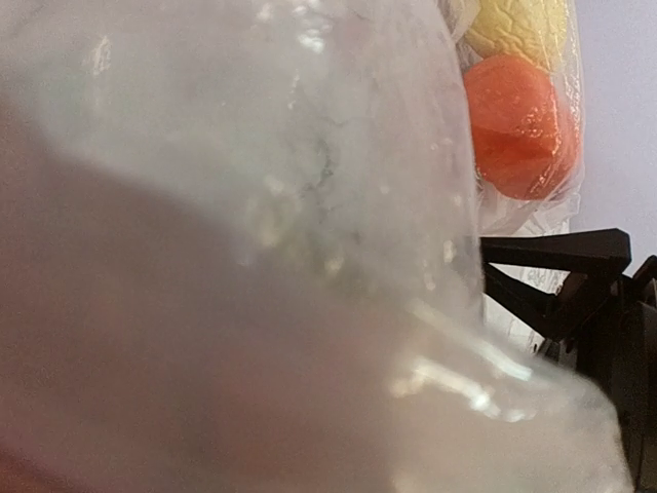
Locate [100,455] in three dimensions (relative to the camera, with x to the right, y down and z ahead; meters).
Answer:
(-0.060, 0.052, 0.064)

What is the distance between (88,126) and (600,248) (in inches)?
6.80

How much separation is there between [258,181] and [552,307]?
5.63 inches

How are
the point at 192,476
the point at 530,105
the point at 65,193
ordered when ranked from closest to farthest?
1. the point at 65,193
2. the point at 192,476
3. the point at 530,105

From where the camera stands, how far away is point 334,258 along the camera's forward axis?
4.72 inches

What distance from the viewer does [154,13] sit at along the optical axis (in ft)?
0.223

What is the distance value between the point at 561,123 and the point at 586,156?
0.528 m

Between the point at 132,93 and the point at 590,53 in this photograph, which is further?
the point at 590,53

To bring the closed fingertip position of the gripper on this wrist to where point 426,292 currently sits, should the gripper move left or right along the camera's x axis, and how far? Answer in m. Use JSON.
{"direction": "right", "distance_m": 0.043}

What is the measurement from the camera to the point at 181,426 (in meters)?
0.082

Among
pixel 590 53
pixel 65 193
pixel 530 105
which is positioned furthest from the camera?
pixel 590 53

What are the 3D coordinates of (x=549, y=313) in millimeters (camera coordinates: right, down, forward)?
(103, 29, 143)

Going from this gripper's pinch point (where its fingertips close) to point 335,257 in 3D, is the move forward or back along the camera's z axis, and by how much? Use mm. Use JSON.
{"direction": "forward", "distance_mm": 27}

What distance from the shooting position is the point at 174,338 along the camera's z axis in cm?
8.2

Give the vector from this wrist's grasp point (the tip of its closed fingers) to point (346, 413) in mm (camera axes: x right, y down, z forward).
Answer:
(3, 8, 30)

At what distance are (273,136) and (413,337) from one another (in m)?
0.109

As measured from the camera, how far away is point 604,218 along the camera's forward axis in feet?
1.680

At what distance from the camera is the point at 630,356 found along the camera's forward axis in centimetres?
8.9

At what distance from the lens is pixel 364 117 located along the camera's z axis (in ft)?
0.415

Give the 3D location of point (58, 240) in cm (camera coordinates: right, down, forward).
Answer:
(-6.2, -0.3, 6.0)

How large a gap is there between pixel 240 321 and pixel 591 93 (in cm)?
72.3

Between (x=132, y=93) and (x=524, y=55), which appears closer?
(x=132, y=93)

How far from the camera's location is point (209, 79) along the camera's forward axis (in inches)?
3.25

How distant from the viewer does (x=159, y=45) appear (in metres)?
0.071

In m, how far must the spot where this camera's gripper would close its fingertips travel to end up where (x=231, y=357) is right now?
0.039

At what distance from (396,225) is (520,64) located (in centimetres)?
11.4

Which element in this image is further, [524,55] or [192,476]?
[524,55]
